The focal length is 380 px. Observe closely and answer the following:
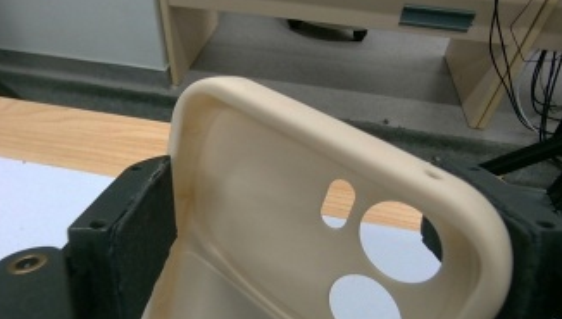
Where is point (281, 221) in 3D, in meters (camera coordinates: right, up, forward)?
(0.000, -0.018, 0.107)

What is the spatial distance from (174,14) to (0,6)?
2.183 ft

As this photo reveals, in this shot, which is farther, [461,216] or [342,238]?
[342,238]

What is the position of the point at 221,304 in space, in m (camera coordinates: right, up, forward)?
(-0.019, -0.047, 0.121)

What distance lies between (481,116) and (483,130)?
0.209 feet

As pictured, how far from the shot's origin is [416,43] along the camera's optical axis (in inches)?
74.94

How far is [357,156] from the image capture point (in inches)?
3.11

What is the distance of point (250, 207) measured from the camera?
112 millimetres

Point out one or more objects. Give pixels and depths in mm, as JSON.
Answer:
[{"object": "cream phone case", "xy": [281, 235], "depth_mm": 109}]

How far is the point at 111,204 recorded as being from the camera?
76mm

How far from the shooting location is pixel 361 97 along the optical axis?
59.87 inches

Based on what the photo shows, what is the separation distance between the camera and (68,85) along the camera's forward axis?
147.6 cm

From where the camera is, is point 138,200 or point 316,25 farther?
point 316,25

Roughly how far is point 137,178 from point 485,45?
1.568 meters

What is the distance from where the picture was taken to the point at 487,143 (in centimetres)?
136.3

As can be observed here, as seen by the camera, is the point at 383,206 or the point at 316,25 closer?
the point at 383,206

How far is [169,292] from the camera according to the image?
122 mm

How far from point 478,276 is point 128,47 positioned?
5.001 ft
